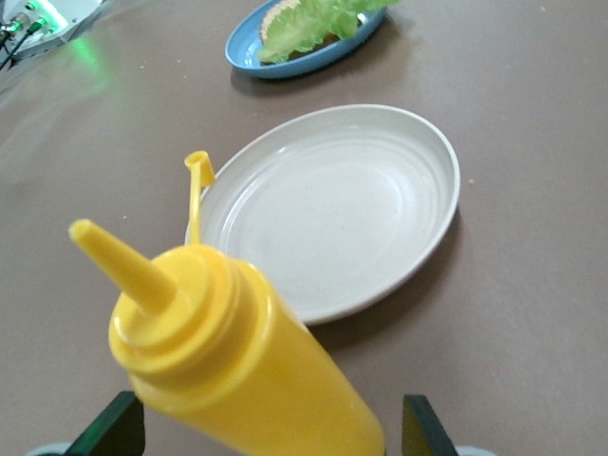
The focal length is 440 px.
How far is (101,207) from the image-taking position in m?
0.455

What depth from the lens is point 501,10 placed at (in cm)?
42.2

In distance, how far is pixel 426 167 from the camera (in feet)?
1.006

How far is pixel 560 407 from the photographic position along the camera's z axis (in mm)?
199

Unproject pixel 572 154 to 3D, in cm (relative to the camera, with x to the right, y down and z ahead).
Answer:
(17.5, -4.8, 28.7)

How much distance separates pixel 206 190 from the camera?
361 mm

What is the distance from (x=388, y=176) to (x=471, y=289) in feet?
0.355

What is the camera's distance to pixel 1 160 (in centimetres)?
63.9

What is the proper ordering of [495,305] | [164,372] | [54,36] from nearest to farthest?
[164,372] < [495,305] < [54,36]

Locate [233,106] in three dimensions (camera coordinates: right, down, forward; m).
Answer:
(-0.077, -0.133, 0.490)

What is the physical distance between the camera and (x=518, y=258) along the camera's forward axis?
254 mm

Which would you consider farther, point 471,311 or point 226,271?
point 471,311

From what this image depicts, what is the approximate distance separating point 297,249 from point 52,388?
20.8 centimetres

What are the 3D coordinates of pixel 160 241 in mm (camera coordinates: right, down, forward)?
(-124, 12, 384)

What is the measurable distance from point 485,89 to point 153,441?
0.352 metres

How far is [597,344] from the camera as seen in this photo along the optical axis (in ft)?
0.690

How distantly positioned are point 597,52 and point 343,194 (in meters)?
0.225

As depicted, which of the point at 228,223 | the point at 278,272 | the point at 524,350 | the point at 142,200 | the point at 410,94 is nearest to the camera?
the point at 524,350

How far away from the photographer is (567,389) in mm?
203

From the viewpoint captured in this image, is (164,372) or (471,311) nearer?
(164,372)

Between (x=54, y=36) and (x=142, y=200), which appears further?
(x=54, y=36)

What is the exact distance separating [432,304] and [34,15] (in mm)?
1035

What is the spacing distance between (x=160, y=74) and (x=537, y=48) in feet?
1.562
